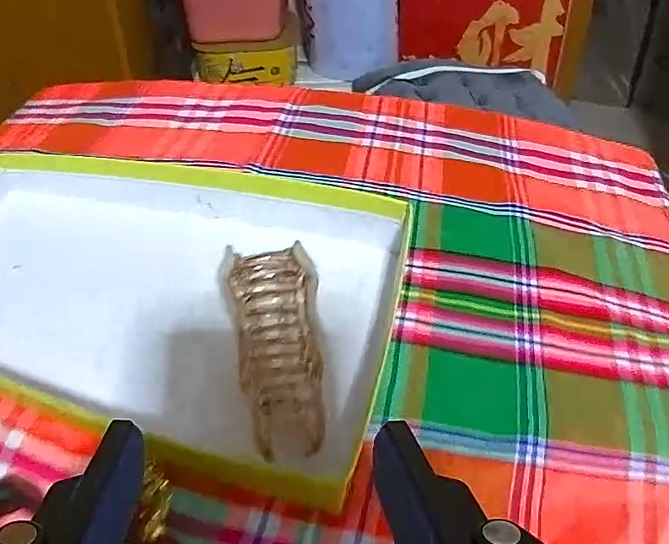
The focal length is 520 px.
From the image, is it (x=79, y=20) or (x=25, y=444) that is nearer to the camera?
(x=25, y=444)

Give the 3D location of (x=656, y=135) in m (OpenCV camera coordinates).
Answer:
(1.108, -0.468, 1.475)

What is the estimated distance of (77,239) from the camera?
28.0 cm

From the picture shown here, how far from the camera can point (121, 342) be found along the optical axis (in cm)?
23.1

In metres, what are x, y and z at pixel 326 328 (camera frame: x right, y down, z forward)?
(-0.004, 0.026, 0.242)

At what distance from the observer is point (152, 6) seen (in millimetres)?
757

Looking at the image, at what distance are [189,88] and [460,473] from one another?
366 mm

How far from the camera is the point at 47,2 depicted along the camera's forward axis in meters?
0.60

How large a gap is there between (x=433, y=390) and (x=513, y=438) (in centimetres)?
4.2

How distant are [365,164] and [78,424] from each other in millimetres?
238

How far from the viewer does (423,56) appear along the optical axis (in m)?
1.07

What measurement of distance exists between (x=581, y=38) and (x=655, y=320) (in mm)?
1144

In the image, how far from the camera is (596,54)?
1468 mm

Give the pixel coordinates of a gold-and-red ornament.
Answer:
(149, 518)

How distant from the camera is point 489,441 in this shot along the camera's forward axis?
20.5cm

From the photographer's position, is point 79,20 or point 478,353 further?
point 79,20

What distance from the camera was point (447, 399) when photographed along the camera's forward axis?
0.22 metres

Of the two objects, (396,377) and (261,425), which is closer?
(261,425)
